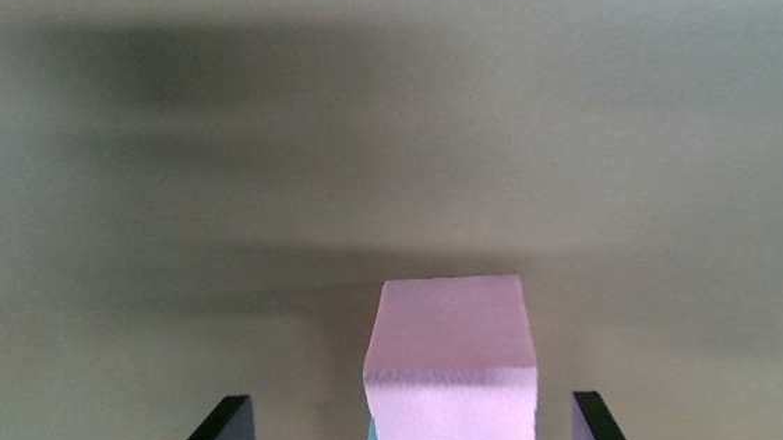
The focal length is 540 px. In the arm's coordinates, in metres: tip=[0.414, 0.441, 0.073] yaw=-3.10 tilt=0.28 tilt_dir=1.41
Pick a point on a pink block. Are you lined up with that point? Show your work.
Pink block: pixel (452, 383)
Going straight down, the gripper lands at: (420, 361)
Error right in the image ≈ 0.011 m
Error up in the image ≈ -0.004 m
Image right, in the arm's axes = (cos(yaw), sin(yaw)) = (cos(-3.10), sin(-3.10)) = (-0.999, -0.042)
Image up, in the arm's axes = (-sin(yaw), cos(yaw)) = (0.042, -0.999)
Move = error right × image right + error up × image up = 0.011 × (-0.999, -0.042) + (-0.004) × (0.042, -0.999) = (-0.011, 0.004) m
Goal = tip + move = (0.414, 0.441) + (-0.011, 0.004) = (0.403, 0.445) m
Length of the move = √((-0.011)² + 0.004²) = 0.012 m
Lined up (within 0.02 m)? 0.012 < 0.02, so yes
